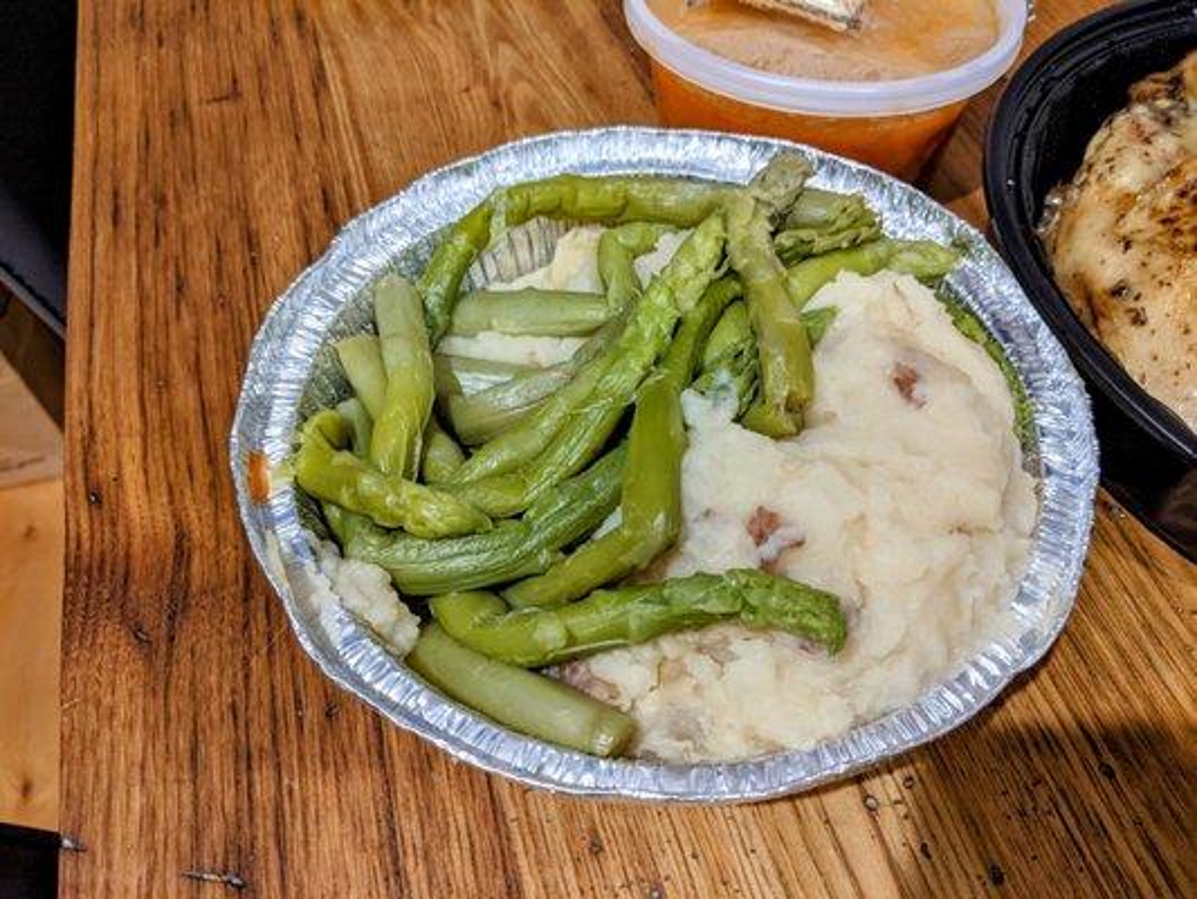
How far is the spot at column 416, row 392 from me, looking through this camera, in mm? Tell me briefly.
393 mm or so.
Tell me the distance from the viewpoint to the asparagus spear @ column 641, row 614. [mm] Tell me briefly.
Approximately 359 mm.
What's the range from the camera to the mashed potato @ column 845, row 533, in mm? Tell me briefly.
Approximately 368 mm.
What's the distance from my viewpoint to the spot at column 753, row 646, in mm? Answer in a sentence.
It's roughly 363 mm from the lens.
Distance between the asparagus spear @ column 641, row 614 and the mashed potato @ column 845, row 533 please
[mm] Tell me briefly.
Close to 50 mm.
